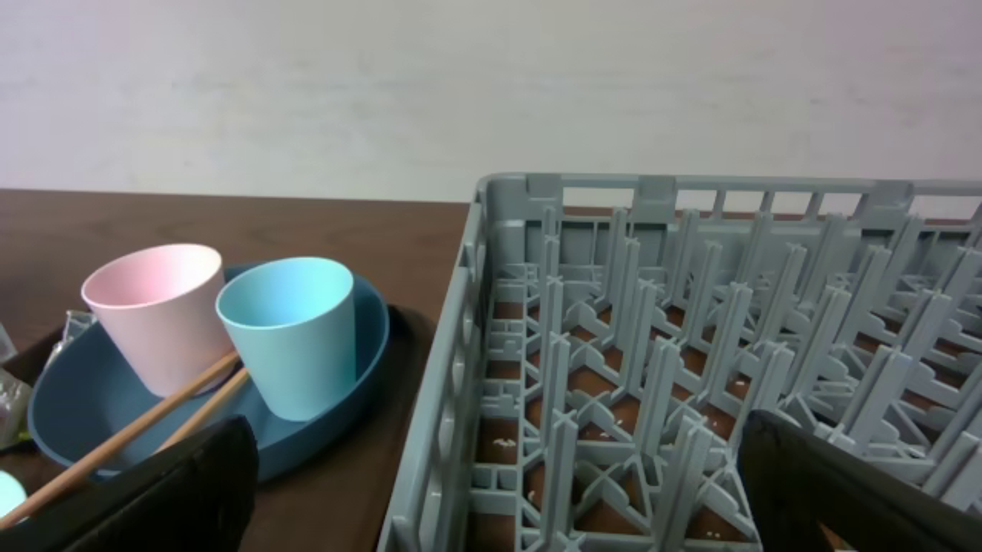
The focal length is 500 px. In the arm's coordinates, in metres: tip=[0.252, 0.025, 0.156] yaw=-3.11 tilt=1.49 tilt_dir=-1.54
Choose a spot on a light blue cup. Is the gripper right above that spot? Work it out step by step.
Light blue cup: at (284, 305)
Going straight down, the gripper lands: below the image
Error right in the image ~ -0.132 m
Error up in the image ~ 0.200 m
Image right, in the arm's axes = (cos(yaw), sin(yaw)) = (cos(-3.11), sin(-3.11)) = (-1.000, -0.032)
Image up, in the arm's axes = (-sin(yaw), cos(yaw)) = (0.032, -1.000)
Move = error right * image right + error up * image up = -0.132 * (-1.000, -0.032) + 0.200 * (0.032, -1.000) = (0.138, -0.196) m
Target = tip + move = (0.252, 0.025) + (0.138, -0.196) = (0.390, -0.171) m
Distance to move = sqrt(0.138**2 + (-0.196)**2) = 0.240 m
Lined up (within 0.02 m)? 0.240 >= 0.02, so no
